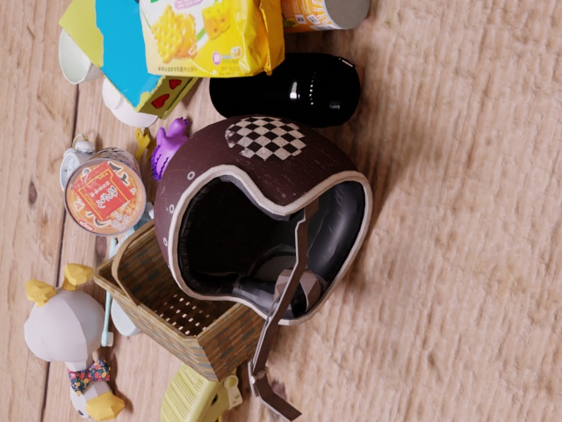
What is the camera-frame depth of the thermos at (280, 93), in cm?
95.2
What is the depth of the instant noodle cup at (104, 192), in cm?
125.0
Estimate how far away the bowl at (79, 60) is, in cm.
136.7
